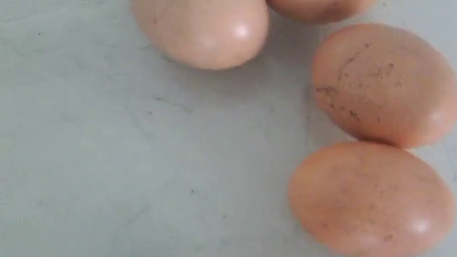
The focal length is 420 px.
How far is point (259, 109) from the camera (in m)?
0.19
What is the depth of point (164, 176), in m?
0.18
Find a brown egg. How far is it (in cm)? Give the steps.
Location: (387, 87)
Opposite edges: (376, 140), (397, 28)
Size in the image = √((397 − 376)² + (140 − 28)²) = 114 px
Real size ≈ 4.0 cm
Depth = focal length × real size / size in the image = 420 × 4.0 / 114 = 14.7 cm
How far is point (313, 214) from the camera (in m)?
0.14
